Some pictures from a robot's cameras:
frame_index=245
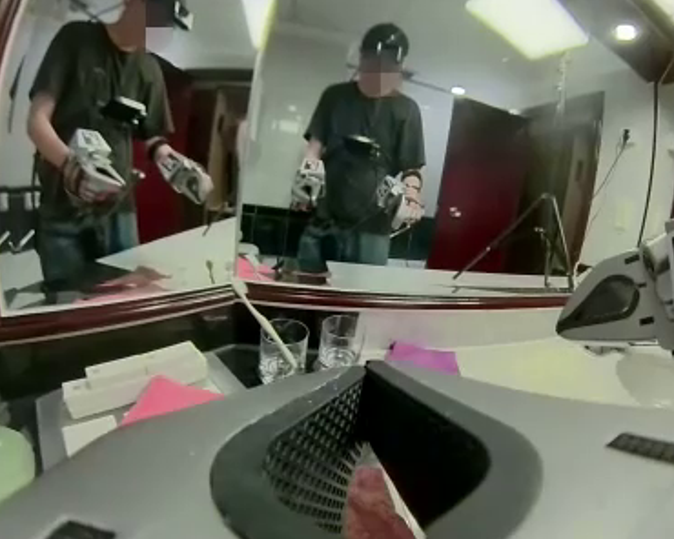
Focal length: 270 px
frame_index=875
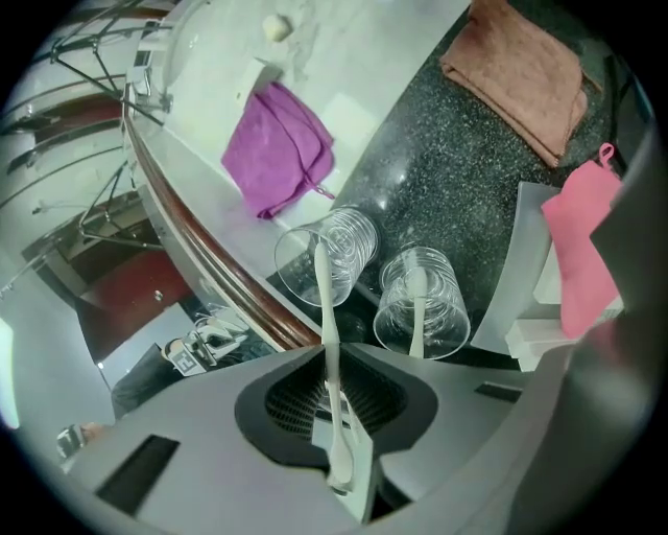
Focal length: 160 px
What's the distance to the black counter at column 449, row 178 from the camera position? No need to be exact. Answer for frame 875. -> Approx. 12 cm
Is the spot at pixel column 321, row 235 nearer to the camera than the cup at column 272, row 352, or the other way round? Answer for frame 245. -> The cup at column 272, row 352
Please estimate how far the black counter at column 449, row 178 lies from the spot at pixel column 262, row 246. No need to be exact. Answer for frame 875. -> Approx. 23 cm
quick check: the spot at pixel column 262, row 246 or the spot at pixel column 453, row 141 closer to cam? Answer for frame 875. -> The spot at pixel column 453, row 141
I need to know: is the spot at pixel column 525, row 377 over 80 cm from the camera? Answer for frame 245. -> No
